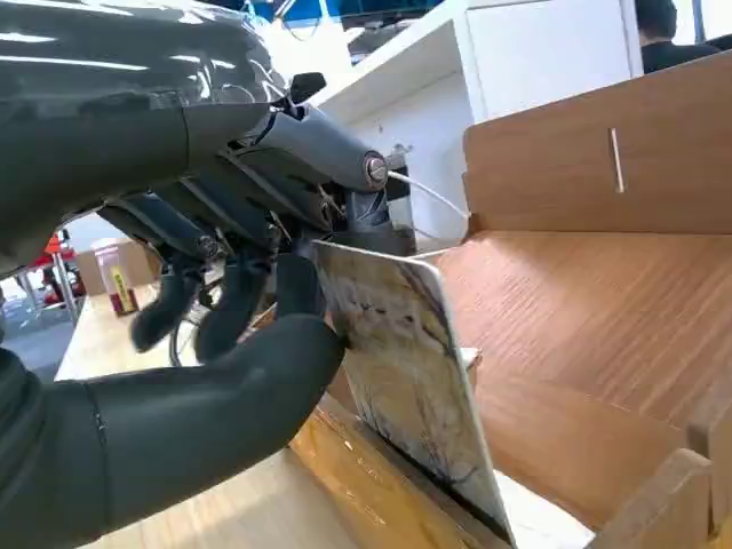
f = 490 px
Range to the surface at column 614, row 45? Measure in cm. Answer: 45.3 centimetres.
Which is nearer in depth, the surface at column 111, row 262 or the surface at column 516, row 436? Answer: The surface at column 516, row 436.
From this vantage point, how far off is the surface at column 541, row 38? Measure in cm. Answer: 41.4 centimetres.
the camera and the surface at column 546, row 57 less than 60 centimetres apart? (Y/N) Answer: Y.
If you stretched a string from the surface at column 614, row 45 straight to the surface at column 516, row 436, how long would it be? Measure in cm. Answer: 43.2 centimetres.
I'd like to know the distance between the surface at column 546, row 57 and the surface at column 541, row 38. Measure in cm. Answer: 1.6 centimetres.
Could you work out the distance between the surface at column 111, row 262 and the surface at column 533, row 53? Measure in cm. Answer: 74.2 centimetres.
